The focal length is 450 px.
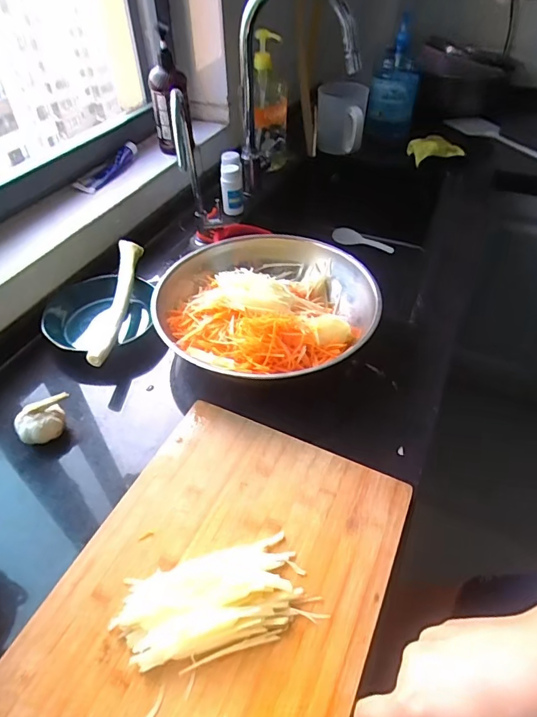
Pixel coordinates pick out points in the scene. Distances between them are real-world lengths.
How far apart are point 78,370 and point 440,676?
21.98 inches

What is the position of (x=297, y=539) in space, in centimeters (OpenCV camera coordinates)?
(2.8, 17.6, 44.1)

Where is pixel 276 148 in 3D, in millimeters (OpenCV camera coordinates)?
(18, -489, 1054)

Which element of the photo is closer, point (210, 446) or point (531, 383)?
point (210, 446)

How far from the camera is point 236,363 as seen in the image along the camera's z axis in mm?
571

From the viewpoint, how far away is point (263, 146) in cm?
108.8

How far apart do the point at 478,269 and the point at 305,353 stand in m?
0.80

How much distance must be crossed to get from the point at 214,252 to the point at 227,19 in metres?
0.47

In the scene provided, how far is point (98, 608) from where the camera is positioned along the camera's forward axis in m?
0.40

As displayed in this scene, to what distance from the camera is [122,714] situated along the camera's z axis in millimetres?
352

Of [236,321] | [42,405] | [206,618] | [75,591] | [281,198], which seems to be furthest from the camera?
[281,198]

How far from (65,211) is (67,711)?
27.58 inches

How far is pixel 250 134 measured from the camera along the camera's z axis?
0.91 meters

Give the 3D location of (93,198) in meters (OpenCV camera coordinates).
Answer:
(-0.314, -0.288, 0.814)

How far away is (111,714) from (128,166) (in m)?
0.87

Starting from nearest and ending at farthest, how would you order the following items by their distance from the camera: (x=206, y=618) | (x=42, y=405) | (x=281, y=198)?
(x=206, y=618) → (x=42, y=405) → (x=281, y=198)

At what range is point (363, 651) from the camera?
375 millimetres

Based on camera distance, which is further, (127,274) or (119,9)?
(119,9)

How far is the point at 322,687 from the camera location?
357 mm

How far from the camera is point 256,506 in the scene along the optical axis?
467 mm

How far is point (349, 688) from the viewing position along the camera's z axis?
1.169 ft

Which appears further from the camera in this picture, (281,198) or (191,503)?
(281,198)

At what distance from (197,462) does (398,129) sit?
1175mm
